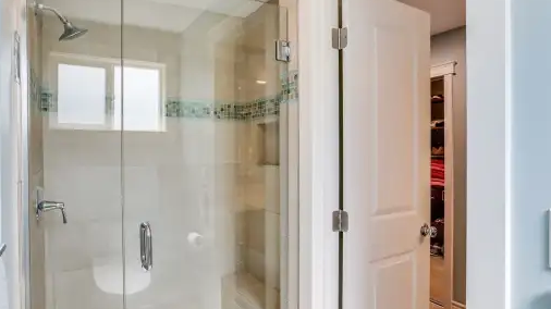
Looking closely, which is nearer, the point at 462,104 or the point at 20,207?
the point at 20,207

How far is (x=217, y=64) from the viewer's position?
2.47 m

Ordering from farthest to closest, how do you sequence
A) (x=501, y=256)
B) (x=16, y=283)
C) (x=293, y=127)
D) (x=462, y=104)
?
1. (x=462, y=104)
2. (x=293, y=127)
3. (x=16, y=283)
4. (x=501, y=256)

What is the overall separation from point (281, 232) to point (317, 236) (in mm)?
331

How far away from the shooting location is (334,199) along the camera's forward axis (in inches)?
63.4

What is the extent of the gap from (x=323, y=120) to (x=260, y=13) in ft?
3.09

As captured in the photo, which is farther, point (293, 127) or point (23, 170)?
point (293, 127)

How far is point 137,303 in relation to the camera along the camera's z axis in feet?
7.28

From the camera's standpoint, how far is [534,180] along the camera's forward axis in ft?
2.56

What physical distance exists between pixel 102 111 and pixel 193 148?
0.63m

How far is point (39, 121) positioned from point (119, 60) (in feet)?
2.06

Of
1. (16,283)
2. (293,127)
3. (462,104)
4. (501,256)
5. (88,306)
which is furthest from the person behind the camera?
(462,104)

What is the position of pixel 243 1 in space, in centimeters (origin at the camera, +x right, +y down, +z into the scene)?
(-21, -96, 222)

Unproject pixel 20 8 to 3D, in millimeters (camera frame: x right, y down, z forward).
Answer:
(-1009, -578, 1331)

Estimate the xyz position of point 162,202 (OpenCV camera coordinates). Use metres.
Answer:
(-0.76, 0.33, 2.32)

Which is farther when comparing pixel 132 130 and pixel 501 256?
pixel 132 130

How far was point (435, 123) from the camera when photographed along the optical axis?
11.3ft

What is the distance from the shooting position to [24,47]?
1.41 metres

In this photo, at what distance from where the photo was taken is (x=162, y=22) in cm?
229

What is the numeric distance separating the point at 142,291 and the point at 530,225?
7.08 ft

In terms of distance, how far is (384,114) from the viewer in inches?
67.0

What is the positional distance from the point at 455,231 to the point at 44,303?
307 cm

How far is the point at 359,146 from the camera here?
1606 millimetres
